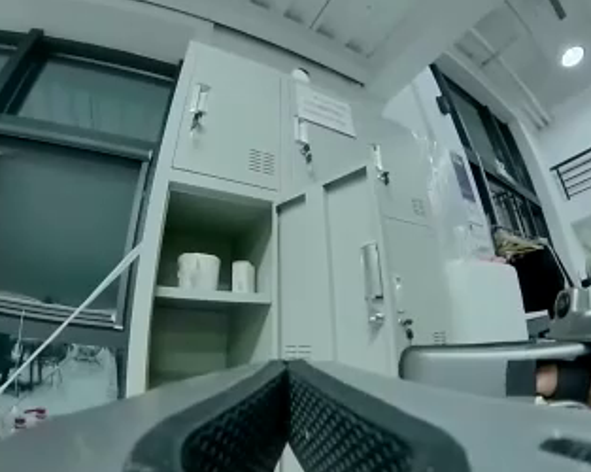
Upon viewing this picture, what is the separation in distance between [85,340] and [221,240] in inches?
27.38

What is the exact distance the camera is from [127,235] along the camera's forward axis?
1.12 meters

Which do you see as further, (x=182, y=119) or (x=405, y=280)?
(x=405, y=280)

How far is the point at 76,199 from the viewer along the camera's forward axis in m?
1.11

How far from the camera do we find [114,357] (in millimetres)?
1198

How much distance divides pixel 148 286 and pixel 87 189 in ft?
3.39

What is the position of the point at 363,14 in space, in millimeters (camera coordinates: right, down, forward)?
(476, -1481, 1587)

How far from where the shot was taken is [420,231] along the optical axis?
36.46 inches

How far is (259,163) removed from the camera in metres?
0.68

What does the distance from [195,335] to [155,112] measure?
134.3cm

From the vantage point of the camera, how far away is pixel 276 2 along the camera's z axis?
148.7 cm

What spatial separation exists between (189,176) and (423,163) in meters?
0.97

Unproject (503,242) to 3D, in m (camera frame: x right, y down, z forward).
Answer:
(1.899, 0.076, 2.311)

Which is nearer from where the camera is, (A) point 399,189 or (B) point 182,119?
(B) point 182,119

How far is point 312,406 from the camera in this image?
0.304ft

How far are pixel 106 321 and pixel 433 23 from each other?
230.5cm

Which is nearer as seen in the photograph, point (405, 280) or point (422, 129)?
point (405, 280)

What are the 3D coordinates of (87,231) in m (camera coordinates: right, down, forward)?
(-0.941, -0.013, 1.110)

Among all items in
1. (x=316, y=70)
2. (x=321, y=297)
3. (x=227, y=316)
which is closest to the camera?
(x=321, y=297)

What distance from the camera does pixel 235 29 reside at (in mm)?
1461

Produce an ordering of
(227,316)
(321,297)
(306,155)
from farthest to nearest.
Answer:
(227,316) > (306,155) > (321,297)

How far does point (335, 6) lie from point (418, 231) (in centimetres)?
159.9

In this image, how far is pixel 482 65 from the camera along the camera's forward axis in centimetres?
389.2
